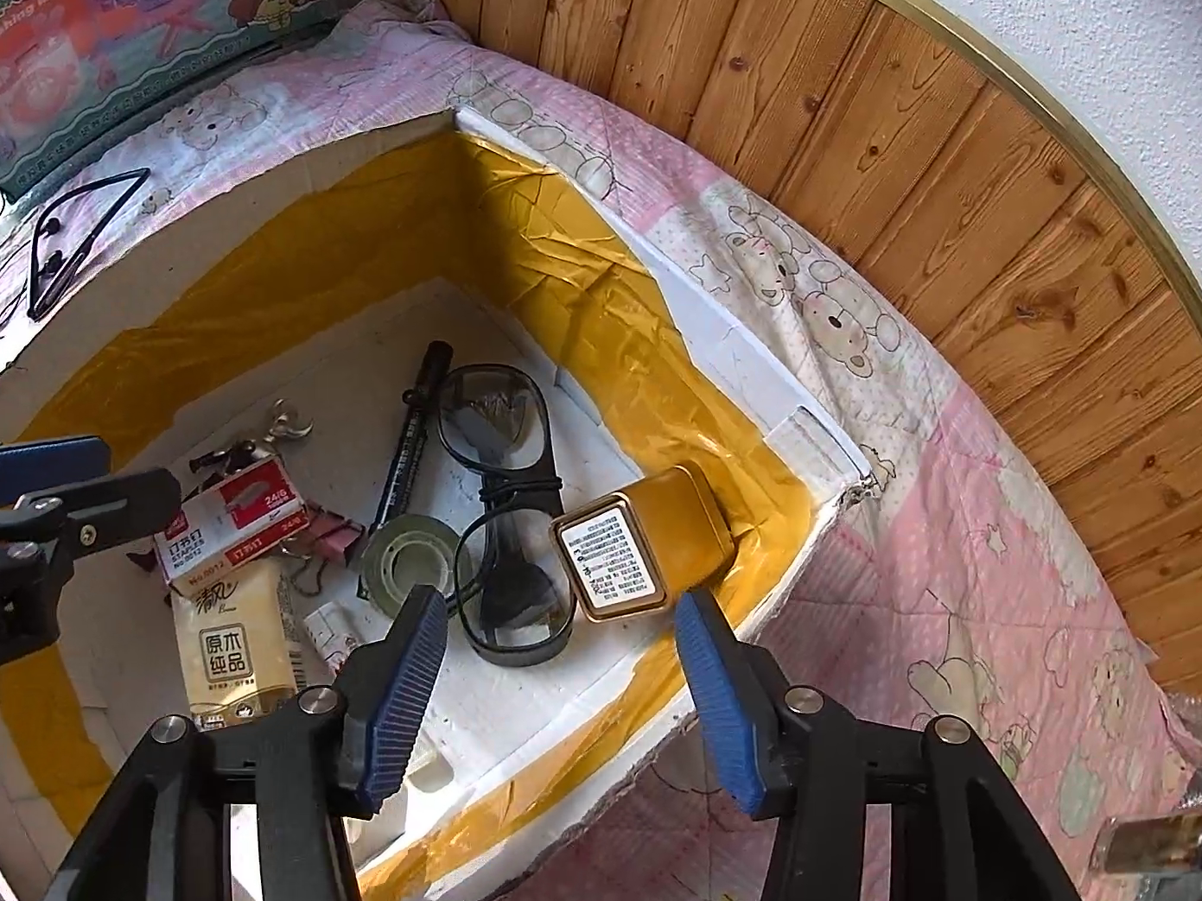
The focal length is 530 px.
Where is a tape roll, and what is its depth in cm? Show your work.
Pixel: (408, 561)
Opposite edges: (359, 558), (451, 573)
Span in pixels = sqrt((451 - 359)^2 + (573 - 558)^2) = 93 px
Real span: about 3.9 cm
Distance from the camera = focal length * real span / span in pixels = 530 * 3.9 / 93 = 22.2 cm
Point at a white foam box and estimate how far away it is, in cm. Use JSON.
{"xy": [740, 357], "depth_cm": 16.3}
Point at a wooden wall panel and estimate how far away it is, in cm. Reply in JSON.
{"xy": [949, 175], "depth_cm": 25.6}
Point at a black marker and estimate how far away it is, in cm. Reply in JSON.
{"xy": [408, 436], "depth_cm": 24.0}
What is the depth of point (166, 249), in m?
0.149
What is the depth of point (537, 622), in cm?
22.5
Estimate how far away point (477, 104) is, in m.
0.376
